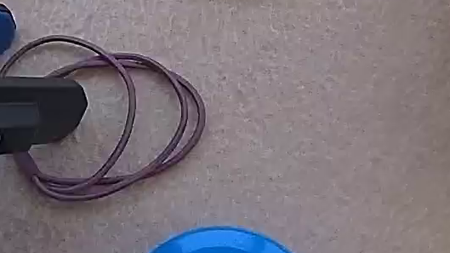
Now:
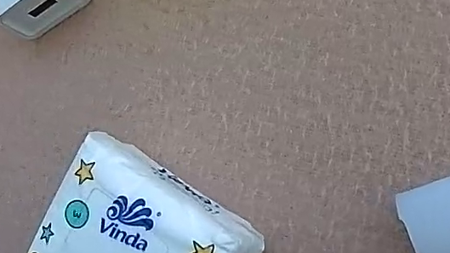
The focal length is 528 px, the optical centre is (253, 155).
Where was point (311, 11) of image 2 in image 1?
out of view
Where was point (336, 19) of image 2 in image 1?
out of view
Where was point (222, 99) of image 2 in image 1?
out of view
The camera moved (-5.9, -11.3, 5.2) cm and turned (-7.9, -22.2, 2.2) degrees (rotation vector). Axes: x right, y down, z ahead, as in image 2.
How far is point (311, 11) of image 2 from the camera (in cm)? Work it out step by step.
Same point in image 1: out of view, so can't triangulate
Estimated depth ≈ 14.7 cm
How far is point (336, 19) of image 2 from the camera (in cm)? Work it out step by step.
Same point in image 1: out of view, so can't triangulate
Estimated depth ≈ 14.3 cm
